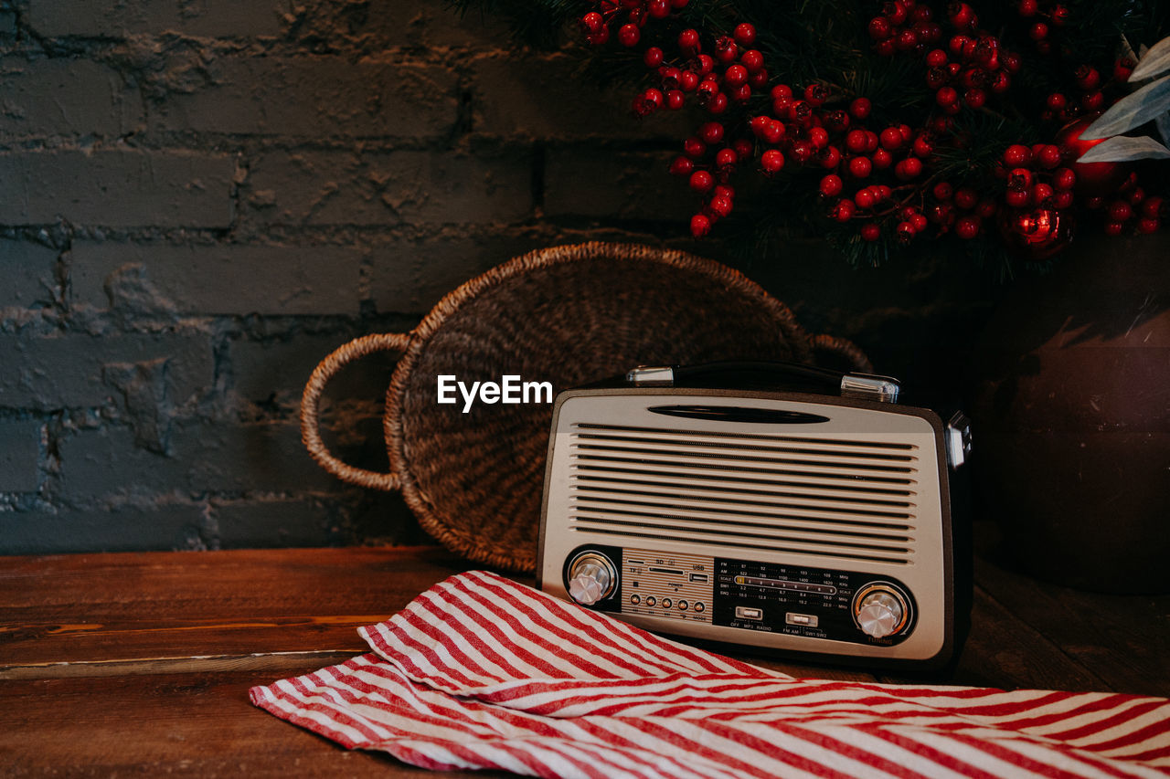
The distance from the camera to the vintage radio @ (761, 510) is 529 millimeters.
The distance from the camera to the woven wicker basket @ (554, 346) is 731 millimeters.
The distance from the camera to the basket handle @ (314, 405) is 667 millimeters.
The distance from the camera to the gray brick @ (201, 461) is 758 millimeters.
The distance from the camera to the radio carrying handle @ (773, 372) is 583 millimeters.
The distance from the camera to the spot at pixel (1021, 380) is 605 millimeters.
